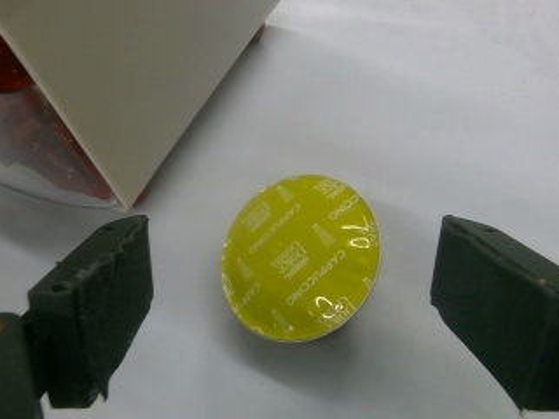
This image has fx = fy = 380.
Which is at a greater distance from the camera, pixel (318, 157) or pixel (222, 398)?
(1) pixel (318, 157) (2) pixel (222, 398)
(1)
Work out whether pixel (528, 301) or pixel (105, 21) is the more distant one.
(1) pixel (528, 301) (2) pixel (105, 21)
(2)
Relative to the camera, is pixel (521, 259) nearer than pixel (448, 170)?
(1) Yes (2) No
(1)
Quick one: depth of pixel (208, 274)?
(1) 5.5 centimeters (2) 3.3 centimeters (3) 15.2 centimeters (4) 9.1 centimeters
(3)
How much is the distance from pixel (528, 301) to pixel (521, 259) in centimetres?
0.9 centimeters.
If you measured straight from pixel (318, 157) to pixel (222, 398) with a ruler, what would you get?
(1) 5.4 centimeters (2) 2.6 centimeters (3) 11.0 centimeters (4) 1.3 centimeters
(3)
